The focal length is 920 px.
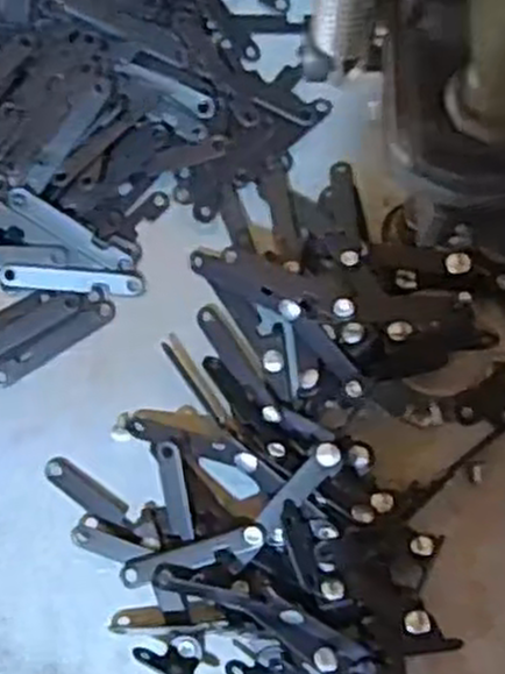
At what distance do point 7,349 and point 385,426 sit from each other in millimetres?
144

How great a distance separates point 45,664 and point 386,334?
16.4cm

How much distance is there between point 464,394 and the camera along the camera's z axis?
33.7 centimetres

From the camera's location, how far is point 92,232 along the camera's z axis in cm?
35.4

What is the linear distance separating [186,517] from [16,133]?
15.7 cm

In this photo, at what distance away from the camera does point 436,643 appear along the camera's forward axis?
30.1 cm

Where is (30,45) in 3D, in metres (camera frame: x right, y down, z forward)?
(-0.082, -0.107, 0.359)

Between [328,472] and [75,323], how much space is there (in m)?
0.112

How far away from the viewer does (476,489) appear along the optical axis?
0.328 m

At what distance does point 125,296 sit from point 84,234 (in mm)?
28

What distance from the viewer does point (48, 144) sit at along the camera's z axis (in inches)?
13.93

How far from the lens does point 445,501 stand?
32.8 centimetres

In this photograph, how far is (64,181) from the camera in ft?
1.158

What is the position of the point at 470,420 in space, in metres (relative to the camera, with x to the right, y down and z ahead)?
(0.081, 0.032, 0.337)

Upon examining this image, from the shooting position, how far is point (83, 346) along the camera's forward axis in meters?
0.346

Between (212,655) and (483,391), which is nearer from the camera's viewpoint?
(212,655)

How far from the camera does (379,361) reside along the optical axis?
0.320 metres

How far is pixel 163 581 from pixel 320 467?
6.6 cm

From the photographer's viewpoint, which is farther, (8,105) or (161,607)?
(8,105)

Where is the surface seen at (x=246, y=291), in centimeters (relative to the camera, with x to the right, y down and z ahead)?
(-0.2, -1.6, 35.0)

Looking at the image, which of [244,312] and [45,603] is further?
[244,312]
